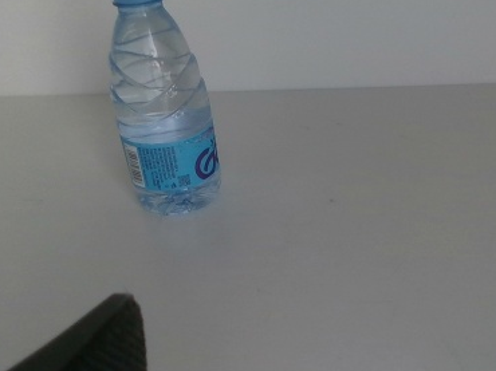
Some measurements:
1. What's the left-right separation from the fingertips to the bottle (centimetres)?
left by 9 centimeters
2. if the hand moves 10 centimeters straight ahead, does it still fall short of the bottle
yes
